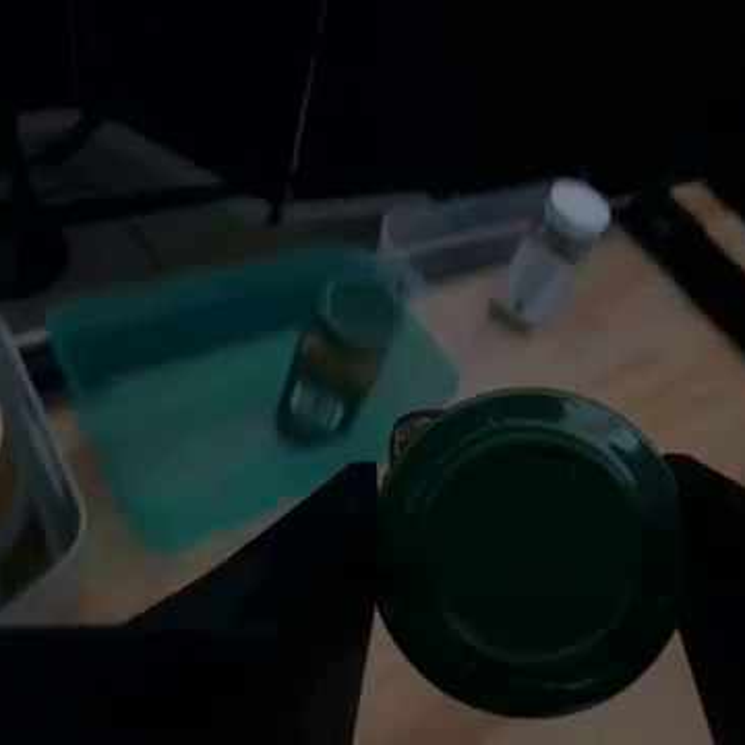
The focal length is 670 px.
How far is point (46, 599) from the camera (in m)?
0.256
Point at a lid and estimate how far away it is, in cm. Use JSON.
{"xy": [578, 214], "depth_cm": 45.2}
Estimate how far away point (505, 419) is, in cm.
9.5
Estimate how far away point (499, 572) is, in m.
0.092
